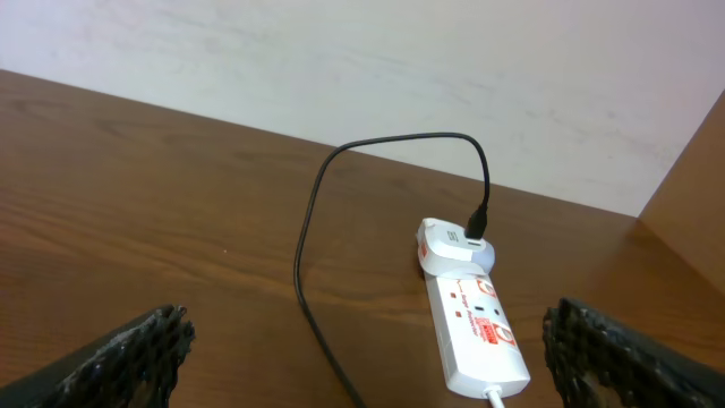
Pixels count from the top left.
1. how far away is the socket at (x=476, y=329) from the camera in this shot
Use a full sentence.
The range from the camera to the socket at (x=476, y=329) is 306 mm.
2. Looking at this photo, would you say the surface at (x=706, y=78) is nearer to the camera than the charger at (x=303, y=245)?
no
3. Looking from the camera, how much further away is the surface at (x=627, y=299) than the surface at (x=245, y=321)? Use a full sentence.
Along the optical axis, the surface at (x=627, y=299) is offset behind the surface at (x=245, y=321) by 153 mm.
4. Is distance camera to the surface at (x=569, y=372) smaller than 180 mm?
yes
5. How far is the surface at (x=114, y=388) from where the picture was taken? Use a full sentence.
The photo places the surface at (x=114, y=388) at a depth of 65 mm.
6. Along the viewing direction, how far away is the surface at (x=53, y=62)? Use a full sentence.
The photo places the surface at (x=53, y=62) at a depth of 558 mm.
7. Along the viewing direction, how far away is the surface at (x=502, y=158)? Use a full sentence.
The depth of the surface at (x=502, y=158) is 635 mm.
